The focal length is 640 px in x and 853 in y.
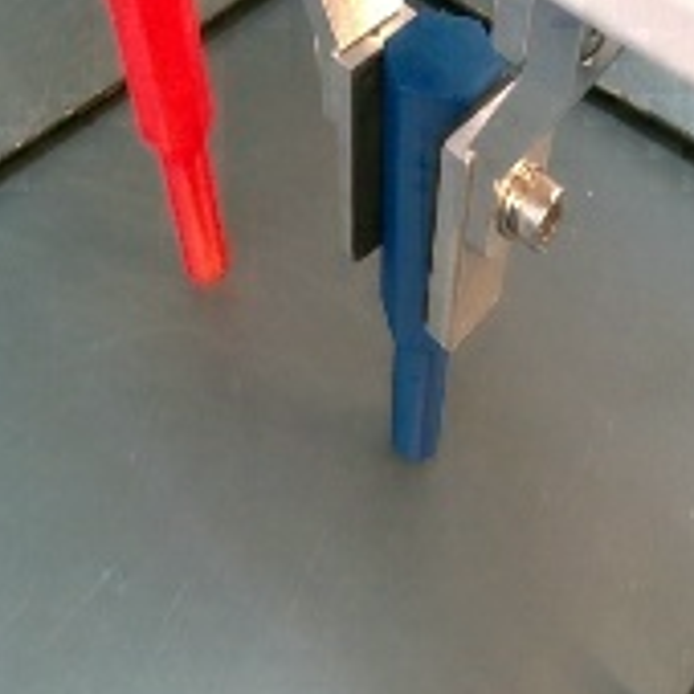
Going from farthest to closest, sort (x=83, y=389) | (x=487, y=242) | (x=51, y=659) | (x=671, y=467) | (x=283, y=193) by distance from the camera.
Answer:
1. (x=283, y=193)
2. (x=83, y=389)
3. (x=671, y=467)
4. (x=51, y=659)
5. (x=487, y=242)

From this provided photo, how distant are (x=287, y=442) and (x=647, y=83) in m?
0.19

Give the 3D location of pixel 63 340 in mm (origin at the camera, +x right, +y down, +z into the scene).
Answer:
(-97, -1, 222)

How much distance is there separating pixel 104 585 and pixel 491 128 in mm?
138

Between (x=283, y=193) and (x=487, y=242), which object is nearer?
(x=487, y=242)

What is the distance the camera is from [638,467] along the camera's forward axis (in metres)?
0.19

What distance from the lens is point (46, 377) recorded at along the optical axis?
0.704 ft

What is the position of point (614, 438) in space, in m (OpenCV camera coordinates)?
(0.084, 0.022, 0.196)

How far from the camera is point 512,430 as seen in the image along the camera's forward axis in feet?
0.65

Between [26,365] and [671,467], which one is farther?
[26,365]

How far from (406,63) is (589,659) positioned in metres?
0.12

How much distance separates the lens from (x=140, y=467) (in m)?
0.20

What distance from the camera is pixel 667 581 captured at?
17.2 cm

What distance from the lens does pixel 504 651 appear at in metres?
0.17

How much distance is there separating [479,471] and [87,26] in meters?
0.22

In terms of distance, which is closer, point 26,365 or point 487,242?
point 487,242

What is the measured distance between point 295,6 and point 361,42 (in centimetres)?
20.6

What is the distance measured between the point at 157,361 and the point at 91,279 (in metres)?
0.04

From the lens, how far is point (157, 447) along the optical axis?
0.656 feet

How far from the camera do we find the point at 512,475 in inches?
7.52

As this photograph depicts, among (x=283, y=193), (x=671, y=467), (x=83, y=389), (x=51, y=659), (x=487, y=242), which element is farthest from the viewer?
(x=283, y=193)

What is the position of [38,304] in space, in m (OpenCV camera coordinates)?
(-0.109, -0.011, 0.231)

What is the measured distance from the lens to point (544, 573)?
0.575ft
